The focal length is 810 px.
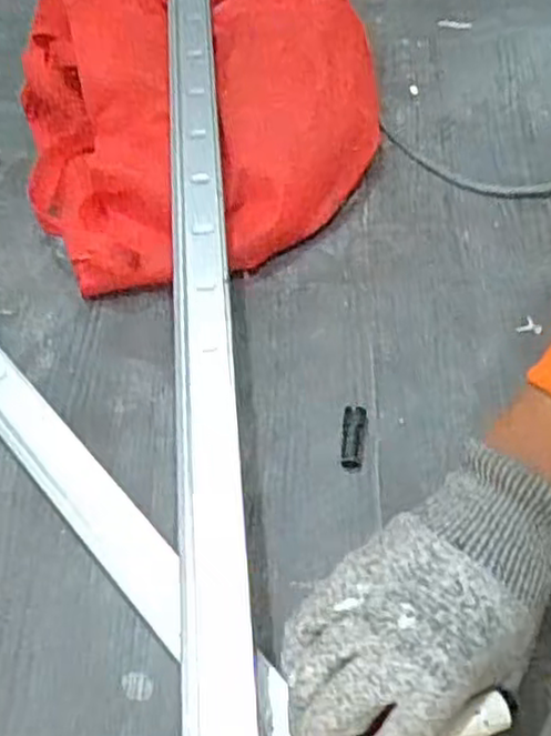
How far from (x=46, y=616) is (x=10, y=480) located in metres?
0.100

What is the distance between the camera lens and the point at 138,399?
0.593m

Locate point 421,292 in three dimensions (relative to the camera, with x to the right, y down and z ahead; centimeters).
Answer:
(11.6, -6.0, 63.5)

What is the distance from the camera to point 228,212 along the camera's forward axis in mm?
634

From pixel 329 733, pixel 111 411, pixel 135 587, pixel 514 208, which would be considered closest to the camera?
pixel 329 733

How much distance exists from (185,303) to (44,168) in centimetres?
23.3

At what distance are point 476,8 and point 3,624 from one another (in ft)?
2.350

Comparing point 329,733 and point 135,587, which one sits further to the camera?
point 135,587

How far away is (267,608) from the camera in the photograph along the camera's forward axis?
1.663 ft

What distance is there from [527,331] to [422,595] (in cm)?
30.0

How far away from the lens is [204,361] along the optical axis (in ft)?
1.744

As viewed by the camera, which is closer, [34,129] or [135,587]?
[135,587]

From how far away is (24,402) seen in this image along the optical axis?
1.891ft

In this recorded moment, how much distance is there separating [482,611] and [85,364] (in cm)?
35.8

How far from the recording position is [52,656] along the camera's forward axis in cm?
49.7

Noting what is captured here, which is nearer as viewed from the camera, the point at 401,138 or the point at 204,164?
the point at 204,164

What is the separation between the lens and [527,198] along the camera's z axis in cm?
67.1

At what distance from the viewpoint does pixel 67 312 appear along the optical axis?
0.634 metres

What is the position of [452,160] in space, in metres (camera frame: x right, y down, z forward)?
(0.156, -0.182, 0.702)

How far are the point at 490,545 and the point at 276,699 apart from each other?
0.538ft

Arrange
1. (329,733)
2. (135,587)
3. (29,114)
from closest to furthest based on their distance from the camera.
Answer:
(329,733) < (135,587) < (29,114)

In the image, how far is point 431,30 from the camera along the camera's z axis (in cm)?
80.2

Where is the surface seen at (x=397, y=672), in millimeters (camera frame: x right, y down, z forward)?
(52, 130, 349)
